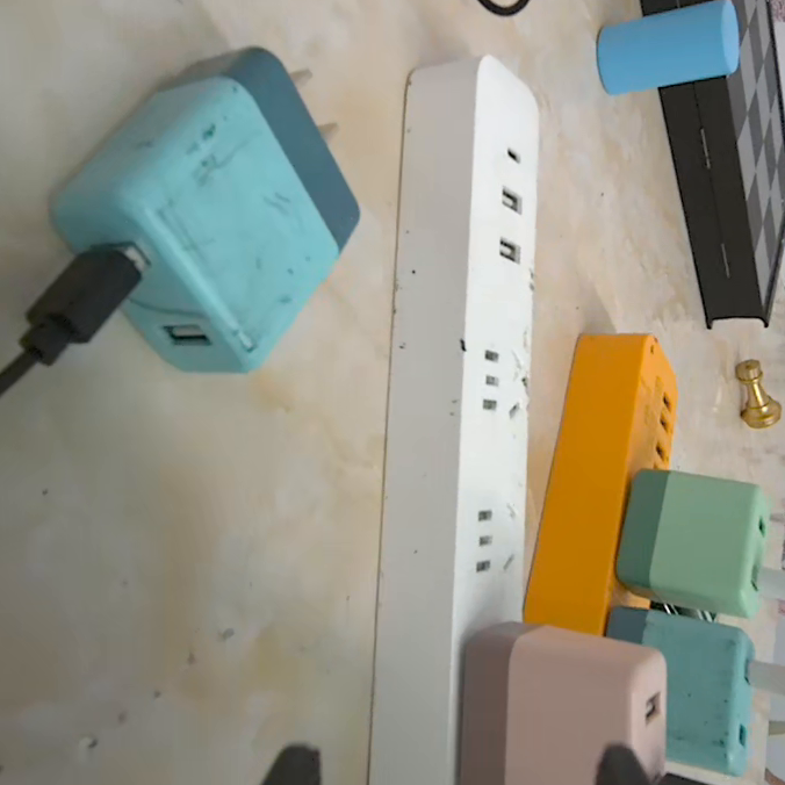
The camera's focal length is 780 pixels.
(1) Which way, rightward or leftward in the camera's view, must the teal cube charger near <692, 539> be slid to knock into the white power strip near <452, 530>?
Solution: Leftward
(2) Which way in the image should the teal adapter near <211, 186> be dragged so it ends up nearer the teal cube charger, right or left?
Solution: Right
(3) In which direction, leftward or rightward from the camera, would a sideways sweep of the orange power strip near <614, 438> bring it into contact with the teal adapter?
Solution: Leftward
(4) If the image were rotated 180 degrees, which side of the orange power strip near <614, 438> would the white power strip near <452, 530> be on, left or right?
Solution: Right
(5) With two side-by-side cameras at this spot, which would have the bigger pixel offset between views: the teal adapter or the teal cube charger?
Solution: The teal adapter
